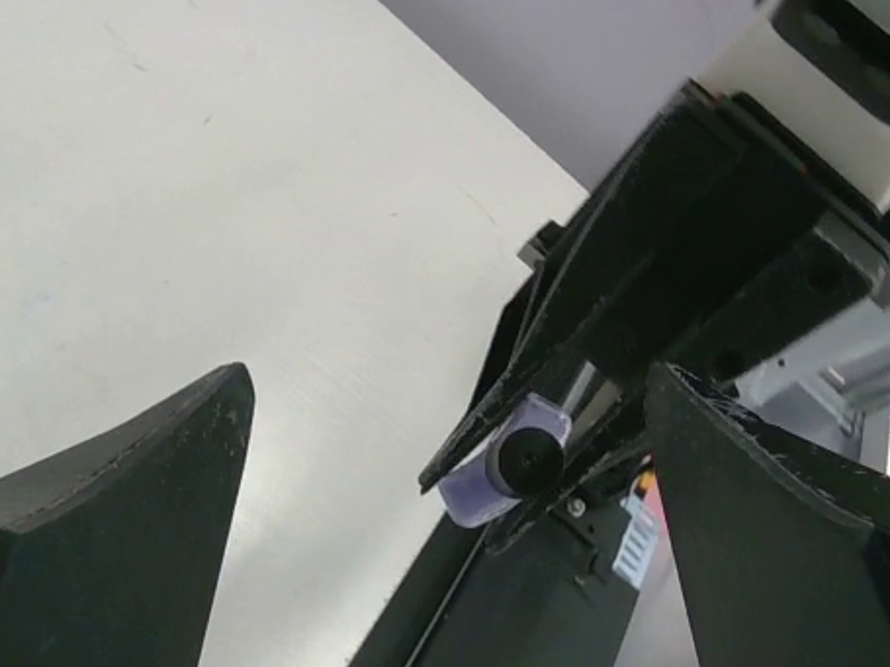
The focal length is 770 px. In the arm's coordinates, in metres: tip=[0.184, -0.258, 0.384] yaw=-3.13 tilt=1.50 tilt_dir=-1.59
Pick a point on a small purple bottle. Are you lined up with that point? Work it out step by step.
Small purple bottle: pixel (519, 464)
Where the gripper would land if it went straight down: (130, 659)
Offset right in the picture ≈ 0.039 m
Offset up in the picture ≈ 0.003 m
Picture right, in the arm's axes = (cos(yaw), sin(yaw)) = (cos(-3.13), sin(-3.13)) = (-1.000, -0.012)
Picture up, in the arm's axes = (-sin(yaw), cos(yaw)) = (0.012, -1.000)
Move = offset right × picture right + offset up × picture up = 0.039 × (-1.000, -0.012) + 0.003 × (0.012, -1.000) = (-0.039, -0.003) m
Goal = tip + move = (0.184, -0.258) + (-0.039, -0.003) = (0.145, -0.261) m
Distance to move = √((-0.039)² + (-0.003)²) = 0.039 m
Lined up (within 0.02 m)? 0.039 ≥ 0.02, so no
